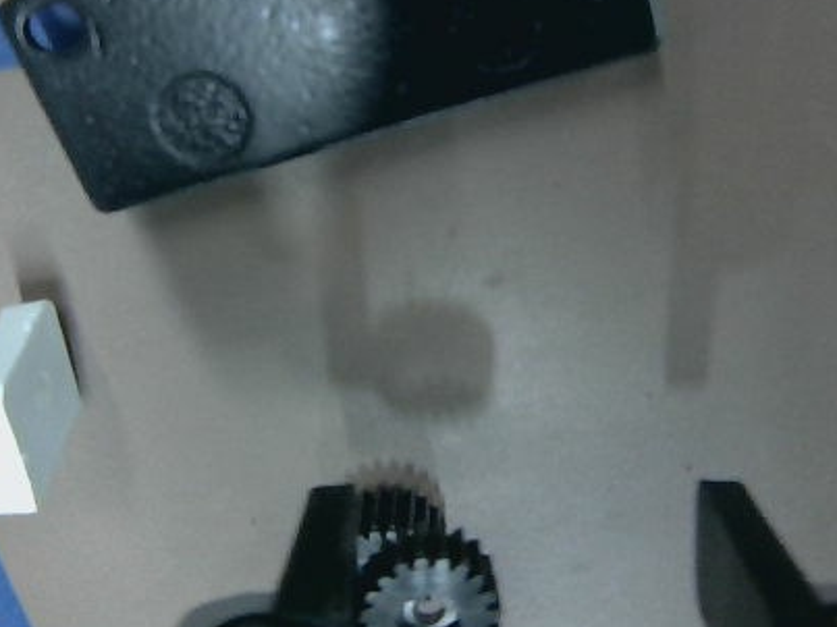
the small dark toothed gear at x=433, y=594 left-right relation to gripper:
left
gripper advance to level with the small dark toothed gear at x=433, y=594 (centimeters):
1
